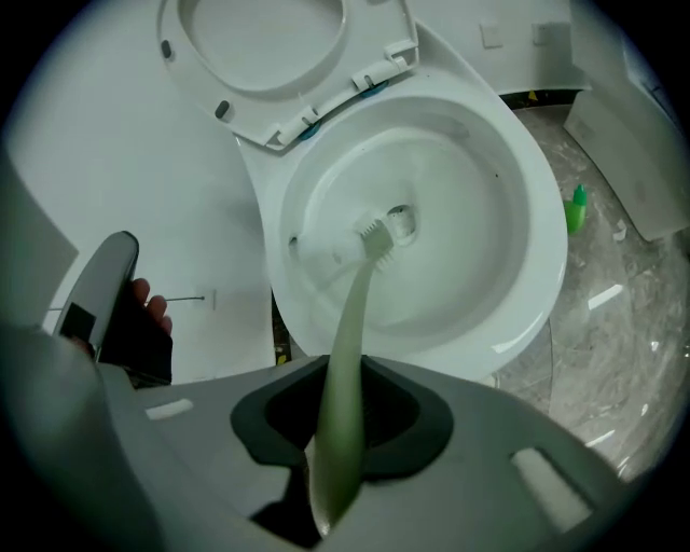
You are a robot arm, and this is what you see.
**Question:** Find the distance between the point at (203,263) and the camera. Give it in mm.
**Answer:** Approximately 513mm

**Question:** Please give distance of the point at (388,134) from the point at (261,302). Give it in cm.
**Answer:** Approximately 75cm

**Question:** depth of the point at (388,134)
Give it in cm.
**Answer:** Approximately 23cm

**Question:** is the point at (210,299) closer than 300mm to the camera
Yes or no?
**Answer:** No

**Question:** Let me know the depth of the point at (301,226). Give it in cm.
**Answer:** Approximately 30cm

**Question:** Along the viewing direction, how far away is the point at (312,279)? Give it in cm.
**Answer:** Approximately 27cm

